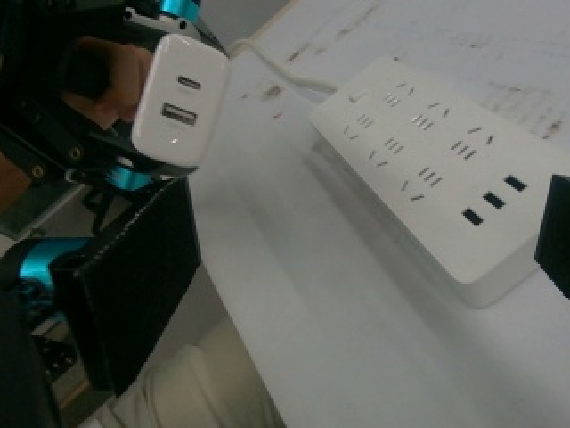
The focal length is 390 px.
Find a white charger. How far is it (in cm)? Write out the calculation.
Location: (187, 75)
Opposite edges: (163, 160), (199, 41)
Size in the image = √((199 − 163)² + (160 − 41)²) = 124 px
Real size ≈ 4.7 cm
Depth = focal length × real size / size in the image = 390 × 4.7 / 124 = 14.8 cm
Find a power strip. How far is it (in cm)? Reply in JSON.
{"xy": [455, 168], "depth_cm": 22.5}
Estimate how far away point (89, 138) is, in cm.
16.5
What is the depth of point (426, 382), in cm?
19.5
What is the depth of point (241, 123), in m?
0.453
